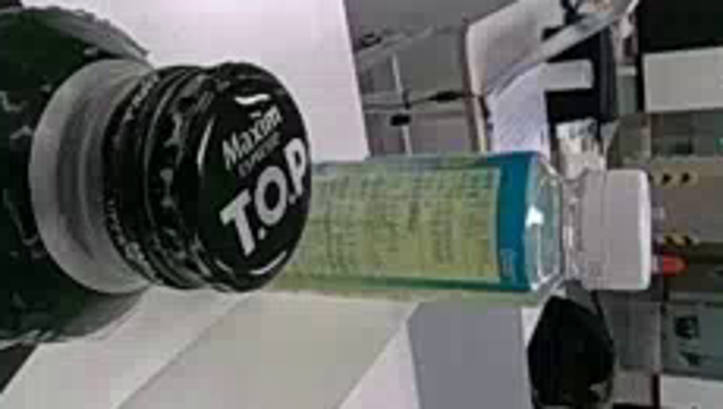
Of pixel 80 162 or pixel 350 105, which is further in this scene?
pixel 350 105

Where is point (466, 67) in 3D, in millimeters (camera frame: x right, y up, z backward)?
(153, 202, -1009)

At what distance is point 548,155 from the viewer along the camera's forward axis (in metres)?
1.389

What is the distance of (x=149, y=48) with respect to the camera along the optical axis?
273mm

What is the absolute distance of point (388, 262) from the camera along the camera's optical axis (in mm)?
243

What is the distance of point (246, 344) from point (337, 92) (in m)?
0.190

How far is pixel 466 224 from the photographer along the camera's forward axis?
228 millimetres

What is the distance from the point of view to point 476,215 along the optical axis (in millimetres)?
227

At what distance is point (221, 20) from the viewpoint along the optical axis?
31.7cm

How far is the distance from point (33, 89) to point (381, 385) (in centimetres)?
38.4

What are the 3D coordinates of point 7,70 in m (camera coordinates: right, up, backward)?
(-0.061, 0.023, -0.112)

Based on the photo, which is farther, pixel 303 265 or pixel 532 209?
pixel 303 265

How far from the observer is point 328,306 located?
299 millimetres

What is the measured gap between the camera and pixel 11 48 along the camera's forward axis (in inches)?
4.48

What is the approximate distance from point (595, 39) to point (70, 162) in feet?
4.434

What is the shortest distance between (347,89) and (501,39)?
30.71 inches

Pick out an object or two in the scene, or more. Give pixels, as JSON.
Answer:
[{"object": "black cap", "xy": [249, 177]}]

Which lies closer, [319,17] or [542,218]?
[542,218]
